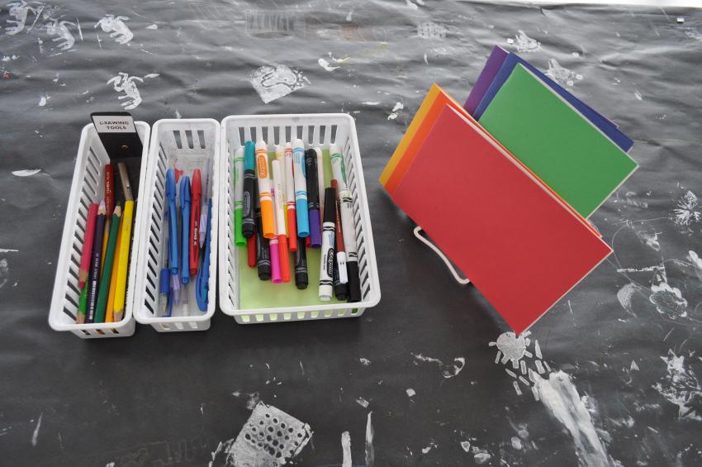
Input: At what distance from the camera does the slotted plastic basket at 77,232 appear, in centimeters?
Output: 68.3 cm
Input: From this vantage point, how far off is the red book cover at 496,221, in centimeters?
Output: 65.2 cm
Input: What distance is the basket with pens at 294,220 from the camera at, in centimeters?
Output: 73.8 cm
